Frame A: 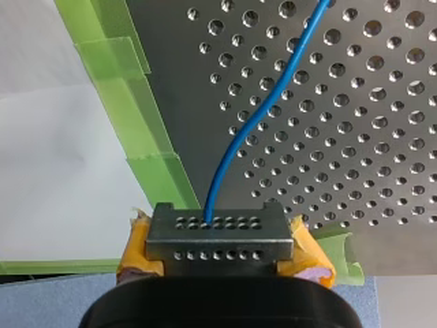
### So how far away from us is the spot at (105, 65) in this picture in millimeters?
265 millimeters

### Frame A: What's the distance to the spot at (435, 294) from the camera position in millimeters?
486 millimeters

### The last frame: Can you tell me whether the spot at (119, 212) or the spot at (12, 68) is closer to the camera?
the spot at (12, 68)

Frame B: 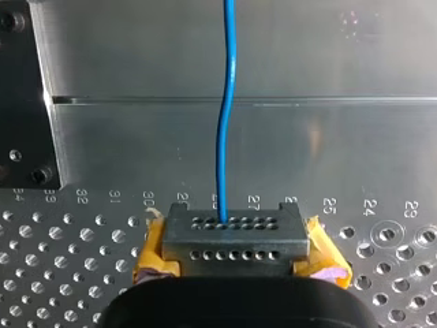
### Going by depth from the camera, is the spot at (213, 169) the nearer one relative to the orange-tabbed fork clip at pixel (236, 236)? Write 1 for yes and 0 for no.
0

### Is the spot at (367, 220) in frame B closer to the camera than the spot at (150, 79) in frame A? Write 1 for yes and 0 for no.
1

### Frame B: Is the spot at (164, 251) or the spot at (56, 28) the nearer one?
the spot at (164, 251)

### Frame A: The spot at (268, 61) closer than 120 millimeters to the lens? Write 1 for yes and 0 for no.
0

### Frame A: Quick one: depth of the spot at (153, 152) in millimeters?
308 millimeters

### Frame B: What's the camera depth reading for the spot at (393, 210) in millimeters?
209 millimeters

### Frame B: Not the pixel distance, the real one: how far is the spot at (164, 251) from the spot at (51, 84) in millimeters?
147 millimeters

